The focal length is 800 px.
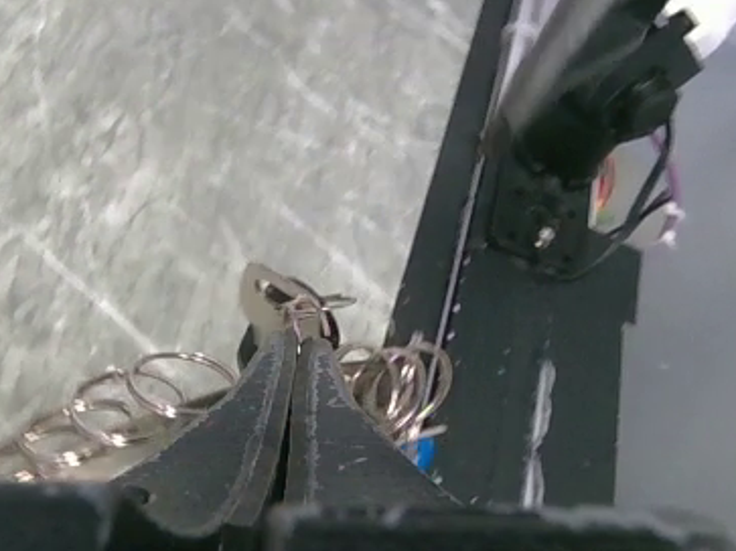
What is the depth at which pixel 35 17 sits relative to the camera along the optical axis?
0.514 meters

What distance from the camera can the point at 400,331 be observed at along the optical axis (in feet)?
1.571

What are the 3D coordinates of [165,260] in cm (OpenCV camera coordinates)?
(-11.7, -0.9, 45.2)

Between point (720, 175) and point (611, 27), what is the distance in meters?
0.549

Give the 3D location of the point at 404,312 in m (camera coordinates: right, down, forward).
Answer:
(0.022, 0.023, 0.487)

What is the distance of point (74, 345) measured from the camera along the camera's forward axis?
409 millimetres

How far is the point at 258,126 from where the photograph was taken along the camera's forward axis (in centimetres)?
52.5

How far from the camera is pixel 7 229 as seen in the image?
0.430m

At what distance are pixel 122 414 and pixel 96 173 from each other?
0.153 metres

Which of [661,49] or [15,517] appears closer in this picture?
[15,517]

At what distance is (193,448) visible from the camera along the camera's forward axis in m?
0.090

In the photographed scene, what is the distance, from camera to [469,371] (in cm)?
47.6

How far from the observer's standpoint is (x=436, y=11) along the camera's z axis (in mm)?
650

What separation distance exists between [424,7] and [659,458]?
389mm

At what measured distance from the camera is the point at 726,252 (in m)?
0.600

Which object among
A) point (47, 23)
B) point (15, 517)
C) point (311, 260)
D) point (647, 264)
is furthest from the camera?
point (647, 264)

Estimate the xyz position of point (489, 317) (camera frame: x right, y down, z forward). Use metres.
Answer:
(0.075, 0.026, 0.500)

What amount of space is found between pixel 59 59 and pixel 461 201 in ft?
0.925

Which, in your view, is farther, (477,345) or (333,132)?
(333,132)

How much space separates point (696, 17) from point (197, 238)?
0.312 metres

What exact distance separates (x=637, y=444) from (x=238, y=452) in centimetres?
44.0

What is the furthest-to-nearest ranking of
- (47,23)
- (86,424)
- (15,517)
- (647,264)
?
(647,264) > (47,23) > (86,424) > (15,517)

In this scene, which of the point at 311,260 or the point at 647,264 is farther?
the point at 647,264
